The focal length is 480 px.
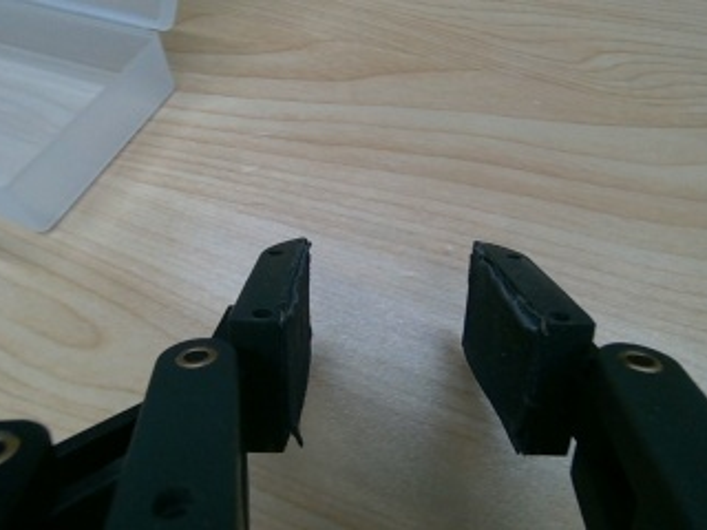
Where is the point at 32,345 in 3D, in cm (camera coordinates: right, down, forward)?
(-7.9, 2.0, 11.7)

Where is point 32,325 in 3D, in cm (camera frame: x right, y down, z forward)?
(-8.1, 1.5, 12.0)

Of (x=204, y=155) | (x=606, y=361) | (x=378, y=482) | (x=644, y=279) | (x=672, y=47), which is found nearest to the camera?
(x=606, y=361)

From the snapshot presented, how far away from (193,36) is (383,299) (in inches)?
5.24

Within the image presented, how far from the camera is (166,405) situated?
0.059m

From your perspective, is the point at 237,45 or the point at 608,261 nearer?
the point at 608,261

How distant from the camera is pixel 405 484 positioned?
0.099 metres

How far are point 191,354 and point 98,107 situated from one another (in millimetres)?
103

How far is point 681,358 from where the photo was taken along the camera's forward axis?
0.368ft

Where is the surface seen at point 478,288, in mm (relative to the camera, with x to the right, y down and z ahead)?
(24, 5, 93)

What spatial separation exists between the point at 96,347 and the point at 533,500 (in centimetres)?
10.5

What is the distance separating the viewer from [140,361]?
11.4cm

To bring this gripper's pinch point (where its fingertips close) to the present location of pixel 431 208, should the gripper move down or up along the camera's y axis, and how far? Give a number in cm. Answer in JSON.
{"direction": "up", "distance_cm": 2.5}

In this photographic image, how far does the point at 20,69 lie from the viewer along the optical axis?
0.173 meters

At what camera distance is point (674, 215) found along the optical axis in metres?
0.134

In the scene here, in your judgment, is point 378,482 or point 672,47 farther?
point 672,47

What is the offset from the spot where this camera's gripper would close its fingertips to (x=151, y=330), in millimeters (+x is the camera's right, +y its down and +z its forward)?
(-58, 8, 6)

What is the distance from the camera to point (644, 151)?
0.147 meters

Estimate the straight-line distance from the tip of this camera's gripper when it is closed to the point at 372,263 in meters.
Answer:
0.018

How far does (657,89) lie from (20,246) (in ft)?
0.672

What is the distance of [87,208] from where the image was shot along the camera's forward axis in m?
0.139

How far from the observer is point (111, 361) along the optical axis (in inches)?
4.51

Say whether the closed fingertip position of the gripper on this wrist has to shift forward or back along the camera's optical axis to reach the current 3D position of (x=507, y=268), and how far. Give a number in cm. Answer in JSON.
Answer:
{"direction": "back", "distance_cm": 2.6}

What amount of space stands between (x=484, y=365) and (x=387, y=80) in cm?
11.3

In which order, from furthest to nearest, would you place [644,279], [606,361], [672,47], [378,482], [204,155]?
[672,47] > [204,155] > [644,279] > [378,482] > [606,361]

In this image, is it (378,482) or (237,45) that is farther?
(237,45)

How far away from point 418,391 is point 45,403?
0.086 m
